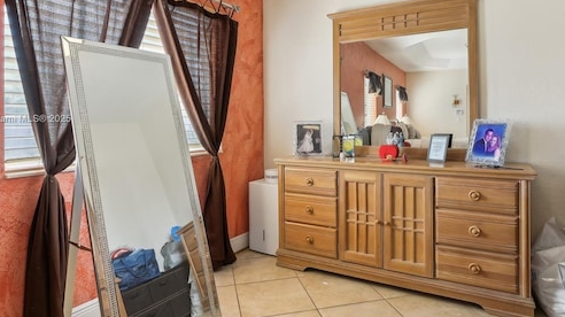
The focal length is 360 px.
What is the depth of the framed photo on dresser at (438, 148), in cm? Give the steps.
Edge pixels: (439, 133), (439, 163)
Real span ≈ 21.8 cm
Apparent span = 163 - 133 = 30 px
Distance from the camera = focal length * real span / apparent span = 360 * 21.8 / 30 = 261.6 cm
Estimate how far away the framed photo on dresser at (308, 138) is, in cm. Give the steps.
Edge pixels: (308, 121), (308, 155)
Real span ≈ 29.1 cm
Apparent span = 155 - 121 = 34 px
Distance from the camera = focal length * real span / apparent span = 360 * 29.1 / 34 = 308.1 cm
